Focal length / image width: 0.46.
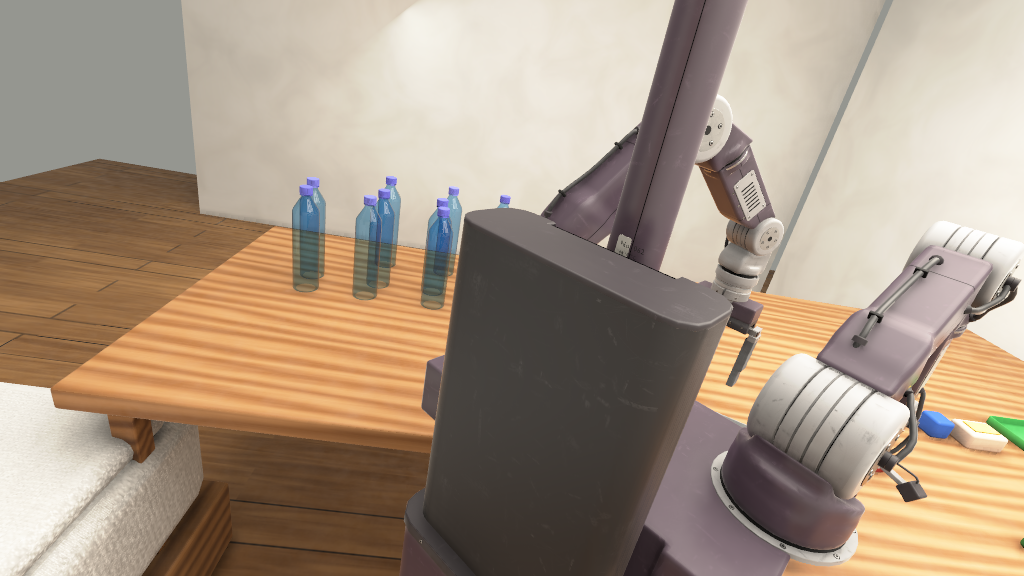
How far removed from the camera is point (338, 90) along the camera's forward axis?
326.1cm

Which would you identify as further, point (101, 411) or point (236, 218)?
point (236, 218)

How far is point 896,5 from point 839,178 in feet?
3.312

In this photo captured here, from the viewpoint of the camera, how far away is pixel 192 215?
3534 mm

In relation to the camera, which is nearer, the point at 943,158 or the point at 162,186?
the point at 943,158

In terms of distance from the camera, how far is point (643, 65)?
3233mm

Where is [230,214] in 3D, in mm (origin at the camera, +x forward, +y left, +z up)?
(3599, 2072, 541)

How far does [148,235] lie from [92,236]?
0.901 ft

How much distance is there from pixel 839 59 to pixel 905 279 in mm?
3558

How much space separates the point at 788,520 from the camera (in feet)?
1.508

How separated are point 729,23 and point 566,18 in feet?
10.347

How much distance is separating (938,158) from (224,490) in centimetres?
336.1

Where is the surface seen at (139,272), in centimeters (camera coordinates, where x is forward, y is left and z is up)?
(268.6, 204.7, 8.5)

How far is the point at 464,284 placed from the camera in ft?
1.416

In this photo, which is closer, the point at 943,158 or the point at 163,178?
the point at 943,158

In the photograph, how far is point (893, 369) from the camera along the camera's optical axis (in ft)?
1.481

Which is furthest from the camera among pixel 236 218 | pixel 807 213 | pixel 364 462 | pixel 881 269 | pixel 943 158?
pixel 236 218

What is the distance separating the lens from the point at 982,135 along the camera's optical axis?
2.259 m

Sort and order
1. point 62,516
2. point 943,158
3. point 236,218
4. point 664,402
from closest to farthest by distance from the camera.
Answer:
point 664,402 → point 62,516 → point 943,158 → point 236,218

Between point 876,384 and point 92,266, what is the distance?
342.7 cm

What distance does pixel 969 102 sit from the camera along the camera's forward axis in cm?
234.5

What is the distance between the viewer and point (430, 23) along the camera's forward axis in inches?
122.31

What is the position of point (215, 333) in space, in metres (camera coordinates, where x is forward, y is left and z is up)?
(1.107, 0.671, -0.103)
